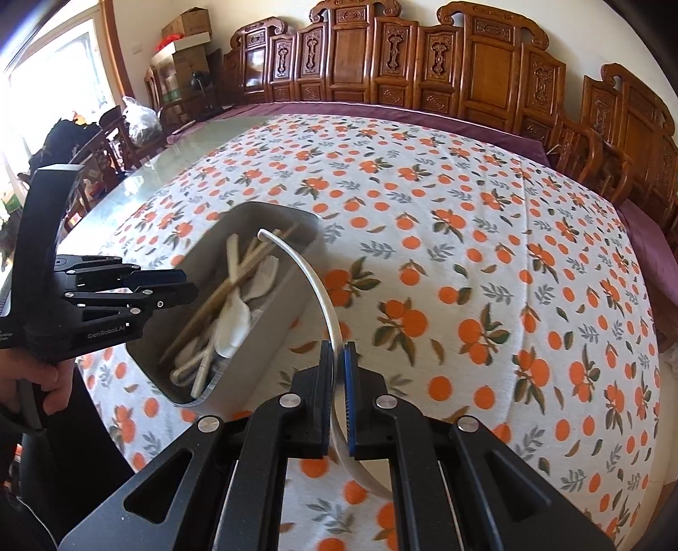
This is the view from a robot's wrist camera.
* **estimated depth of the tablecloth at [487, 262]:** 10.3 inches
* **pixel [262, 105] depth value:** 50.4 inches
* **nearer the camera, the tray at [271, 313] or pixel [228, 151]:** the tray at [271, 313]
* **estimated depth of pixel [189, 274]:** 9.5 inches
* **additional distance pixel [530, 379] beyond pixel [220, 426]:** 4.4 inches
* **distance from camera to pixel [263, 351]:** 7.9 inches
